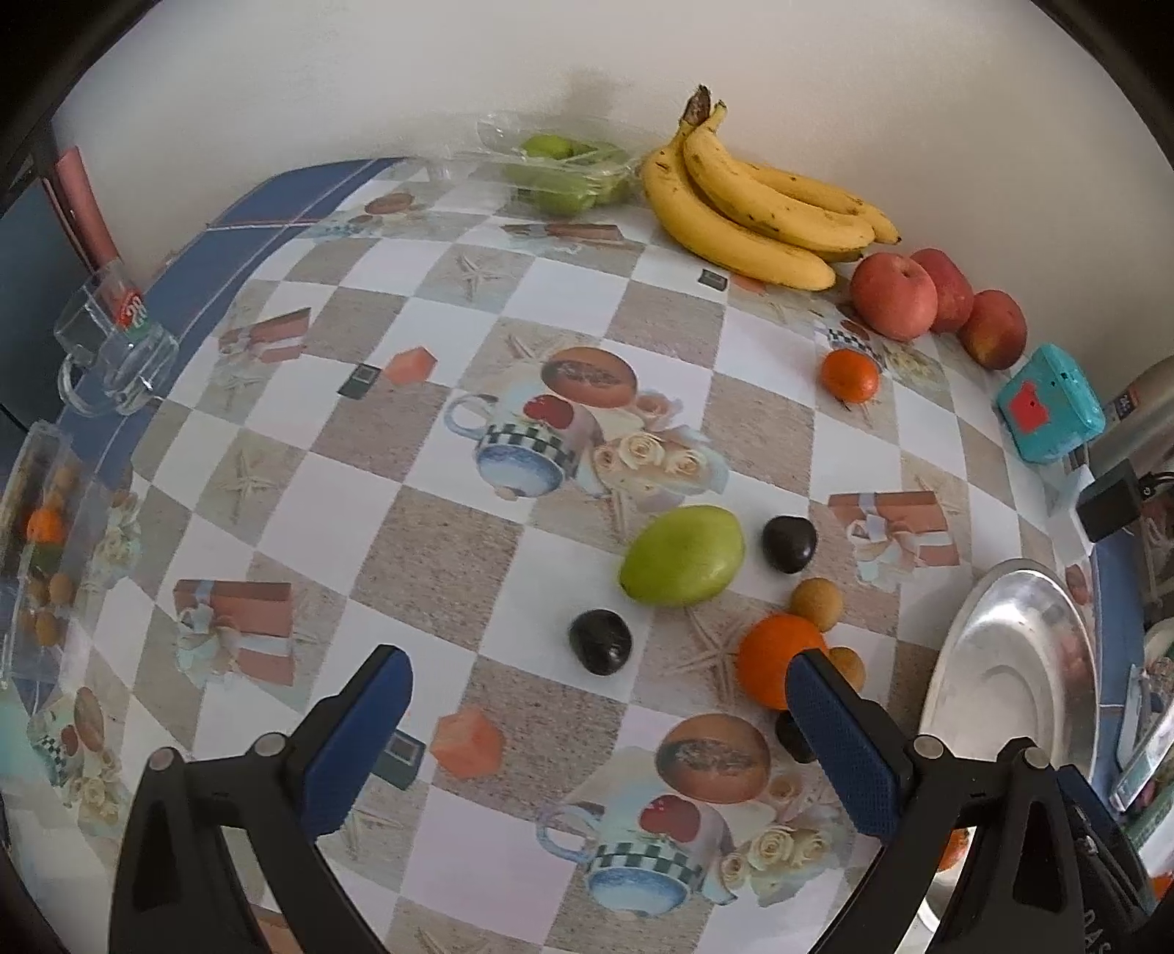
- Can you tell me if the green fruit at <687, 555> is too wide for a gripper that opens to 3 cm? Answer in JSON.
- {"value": true}
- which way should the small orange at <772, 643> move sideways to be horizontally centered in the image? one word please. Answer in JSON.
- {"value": "left"}
